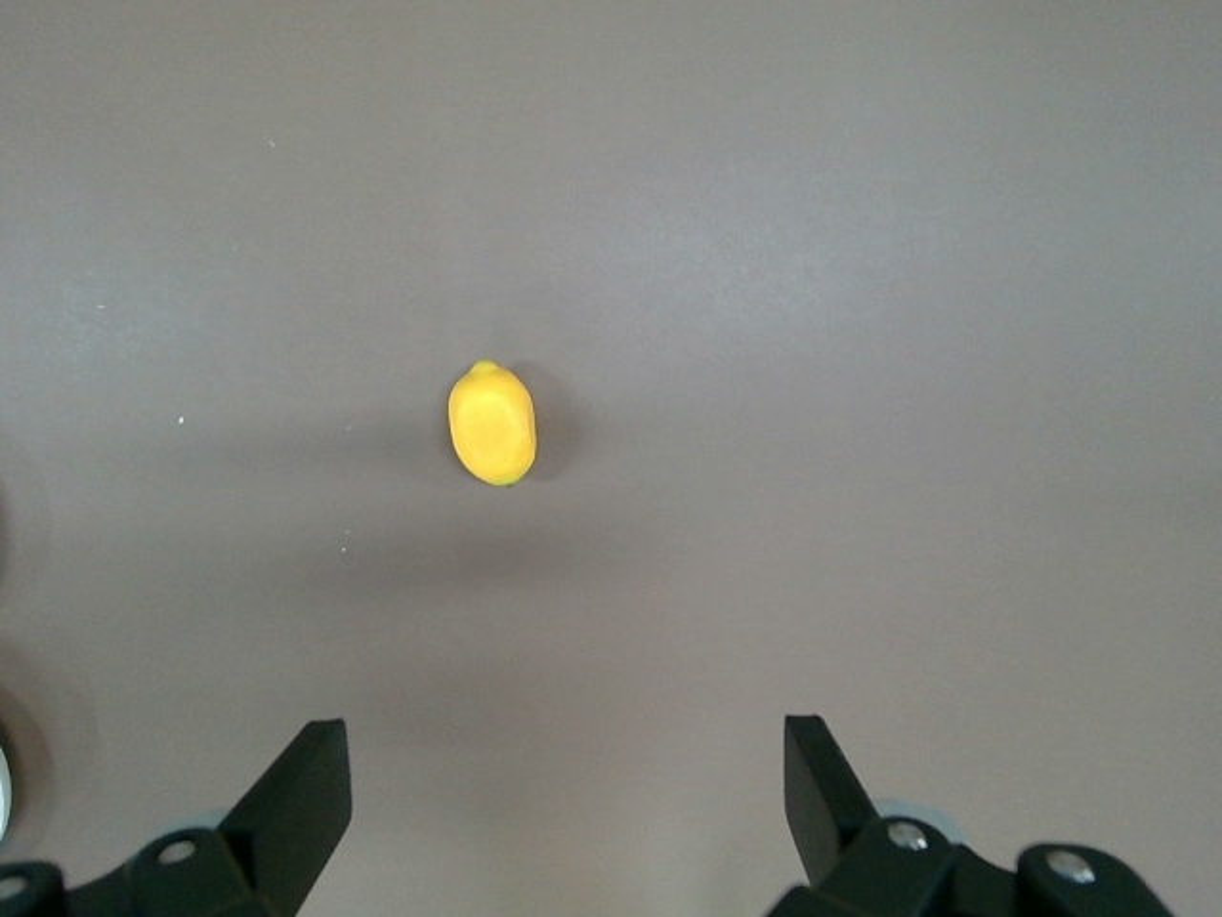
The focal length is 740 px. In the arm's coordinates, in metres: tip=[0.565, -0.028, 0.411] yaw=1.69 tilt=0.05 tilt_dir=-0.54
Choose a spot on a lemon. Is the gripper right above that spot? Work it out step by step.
Lemon: at (489, 400)
Where the gripper would land: (611, 457)
Error right in the picture ≈ -0.084 m
Error up in the picture ≈ 0.049 m
Picture right, in the arm's axes = (cos(yaw), sin(yaw)) = (cos(1.69), sin(1.69)) = (-0.119, 0.993)
Picture up, in the arm's axes = (-sin(yaw), cos(yaw)) = (-0.993, -0.119)
Move = error right × picture right + error up × picture up = -0.084 × (-0.119, 0.993) + 0.049 × (-0.993, -0.119) = (-0.039, -0.089) m
Target = tip + move = (0.565, -0.028) + (-0.039, -0.089) = (0.526, -0.117) m
Length of the move = √((-0.039)² + (-0.089)²) = 0.097 m
Lined up (within 0.02 m)? 0.097 ≥ 0.02, so no
